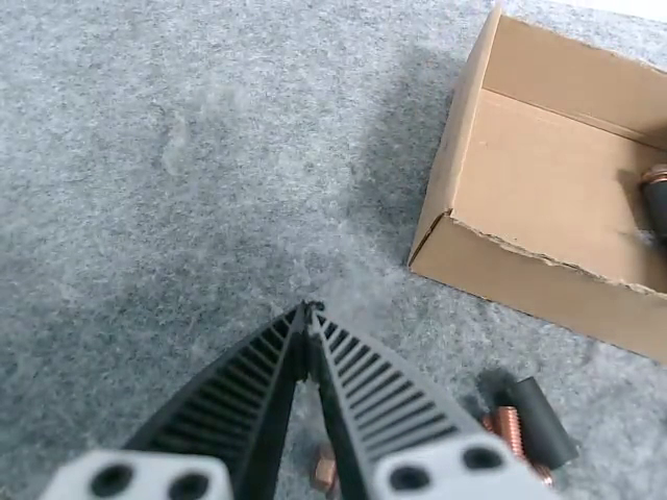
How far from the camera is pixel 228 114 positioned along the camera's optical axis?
9.80 inches

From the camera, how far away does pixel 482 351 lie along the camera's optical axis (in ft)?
0.66

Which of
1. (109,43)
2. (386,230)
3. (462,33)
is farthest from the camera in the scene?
(462,33)

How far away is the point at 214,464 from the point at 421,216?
170mm

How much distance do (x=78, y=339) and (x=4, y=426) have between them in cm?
3.7

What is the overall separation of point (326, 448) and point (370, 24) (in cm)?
25.6

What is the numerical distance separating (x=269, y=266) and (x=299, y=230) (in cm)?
2.3

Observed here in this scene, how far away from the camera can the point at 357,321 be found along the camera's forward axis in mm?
200

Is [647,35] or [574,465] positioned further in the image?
[647,35]

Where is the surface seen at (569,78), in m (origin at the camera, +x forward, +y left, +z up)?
(0.269, -0.135, 0.097)

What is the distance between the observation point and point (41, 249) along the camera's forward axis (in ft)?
0.65

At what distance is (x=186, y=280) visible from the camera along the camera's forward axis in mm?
199

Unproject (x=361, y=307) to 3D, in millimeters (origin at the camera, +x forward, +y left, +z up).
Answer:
(204, -12, -25)

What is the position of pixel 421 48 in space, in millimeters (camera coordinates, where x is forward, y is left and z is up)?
(300, -56, 128)

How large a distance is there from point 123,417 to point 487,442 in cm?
14.0

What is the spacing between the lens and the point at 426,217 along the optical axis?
0.681 feet

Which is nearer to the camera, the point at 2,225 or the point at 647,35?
the point at 2,225

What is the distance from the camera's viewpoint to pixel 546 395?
19.5 cm

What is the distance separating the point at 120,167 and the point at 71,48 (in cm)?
8.9

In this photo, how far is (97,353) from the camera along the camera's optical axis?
0.18 meters

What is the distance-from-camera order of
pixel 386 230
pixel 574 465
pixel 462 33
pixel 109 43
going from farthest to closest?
pixel 462 33 → pixel 109 43 → pixel 386 230 → pixel 574 465

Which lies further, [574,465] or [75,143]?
[75,143]

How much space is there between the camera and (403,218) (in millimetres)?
232
